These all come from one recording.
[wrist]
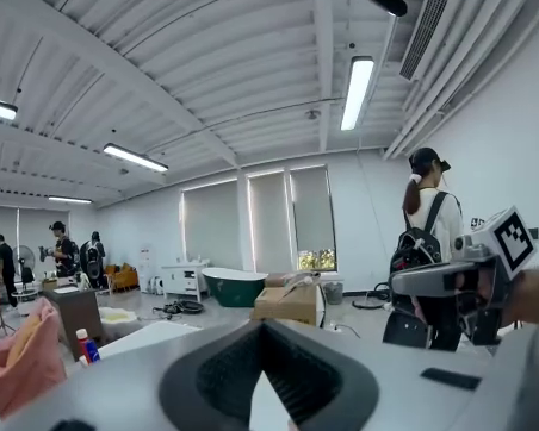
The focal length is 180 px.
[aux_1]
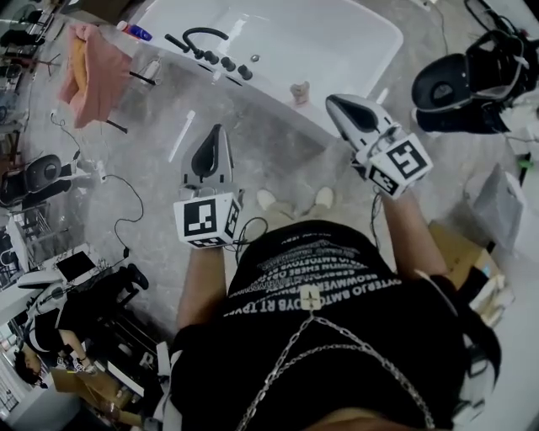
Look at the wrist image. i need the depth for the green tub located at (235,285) It's 9.5 feet away.
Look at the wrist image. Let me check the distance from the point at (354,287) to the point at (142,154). Best guess: 15.5 feet.
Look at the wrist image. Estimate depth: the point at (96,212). Roughly 16.0 feet from the viewpoint.
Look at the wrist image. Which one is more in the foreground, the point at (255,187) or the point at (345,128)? Looks like the point at (345,128).
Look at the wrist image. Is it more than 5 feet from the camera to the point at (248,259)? yes
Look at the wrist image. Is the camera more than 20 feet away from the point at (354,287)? no
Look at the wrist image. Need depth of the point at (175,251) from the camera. 13.5 feet, roughly.
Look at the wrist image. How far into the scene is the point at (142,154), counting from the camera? It's roughly 9.3 feet from the lens.
